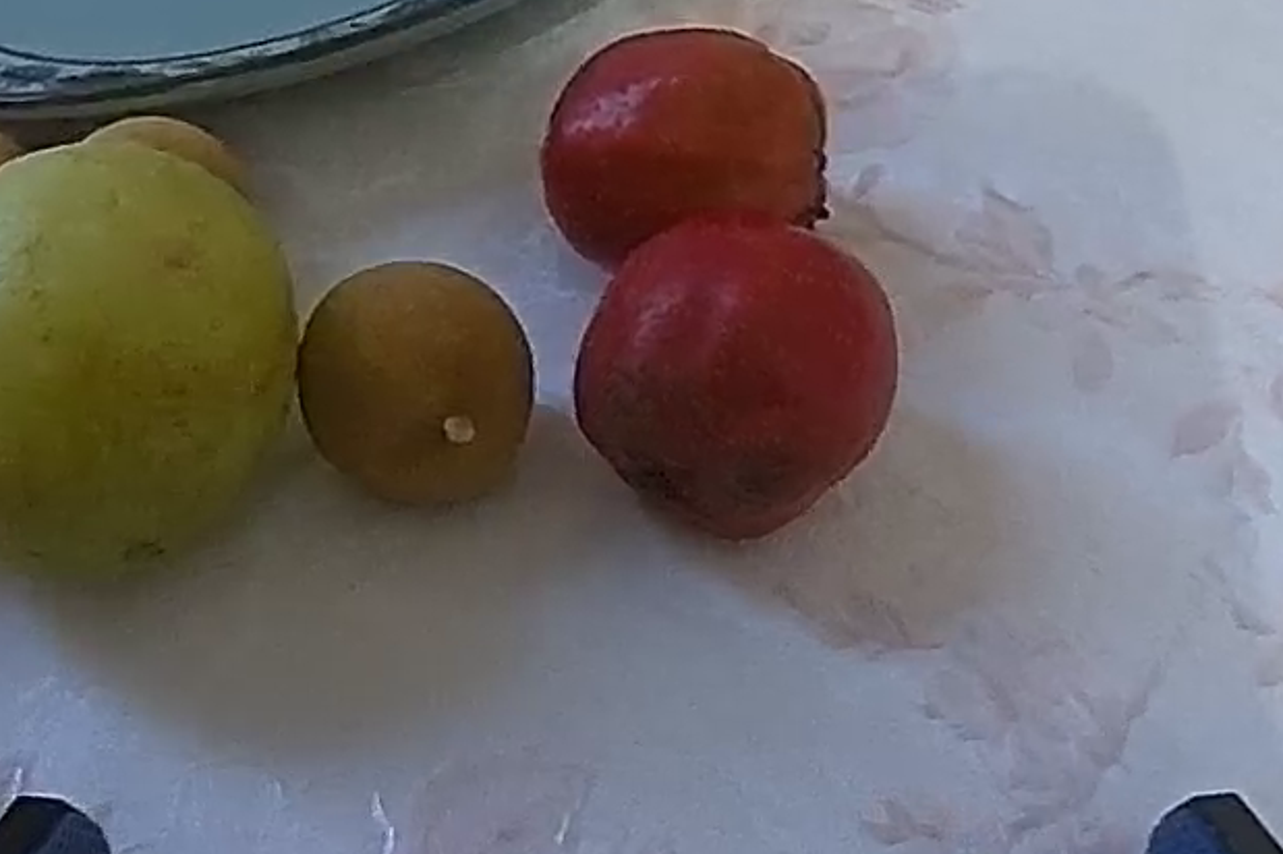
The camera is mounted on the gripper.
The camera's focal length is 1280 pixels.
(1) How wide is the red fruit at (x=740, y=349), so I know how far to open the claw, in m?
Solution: 0.029 m
